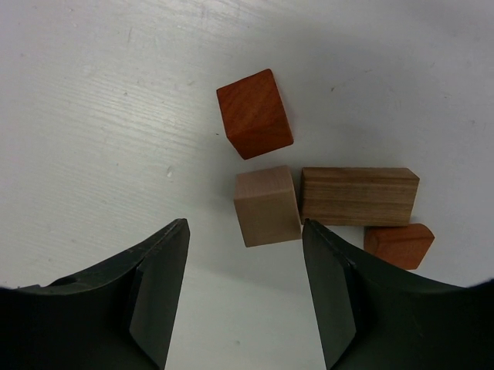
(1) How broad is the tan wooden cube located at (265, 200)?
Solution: 3 centimetres
